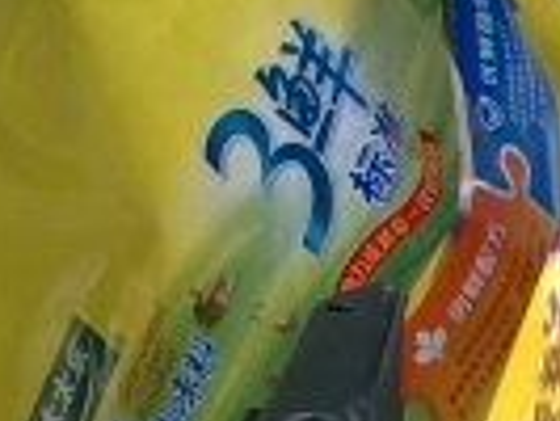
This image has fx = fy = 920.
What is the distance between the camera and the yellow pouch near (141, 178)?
~12.0 centimetres.
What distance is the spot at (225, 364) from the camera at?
~12.5 centimetres.
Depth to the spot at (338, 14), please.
~13.5 centimetres.
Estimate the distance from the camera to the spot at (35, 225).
~10.6 centimetres.
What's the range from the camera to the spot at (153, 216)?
~12.1 centimetres.
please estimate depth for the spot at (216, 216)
~12.7 centimetres.
